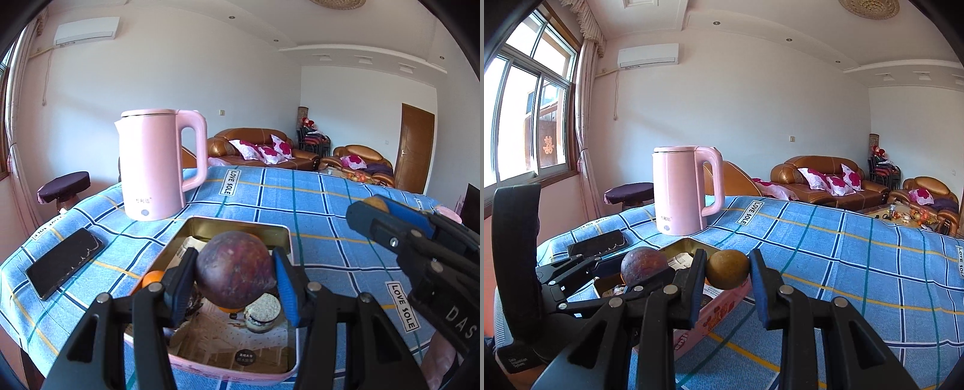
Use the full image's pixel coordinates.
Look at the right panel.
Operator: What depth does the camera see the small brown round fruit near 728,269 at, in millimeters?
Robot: I'd estimate 105 mm.
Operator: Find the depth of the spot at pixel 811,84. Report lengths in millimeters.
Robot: It's about 2440 mm away.
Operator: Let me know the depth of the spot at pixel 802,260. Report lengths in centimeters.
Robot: 31.8 cm, roughly.
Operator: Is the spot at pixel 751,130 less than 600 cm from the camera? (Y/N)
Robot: Y
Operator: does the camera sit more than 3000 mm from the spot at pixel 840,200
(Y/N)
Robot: N
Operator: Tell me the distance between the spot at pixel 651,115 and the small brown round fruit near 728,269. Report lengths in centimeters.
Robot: They're about 241.3 cm apart.
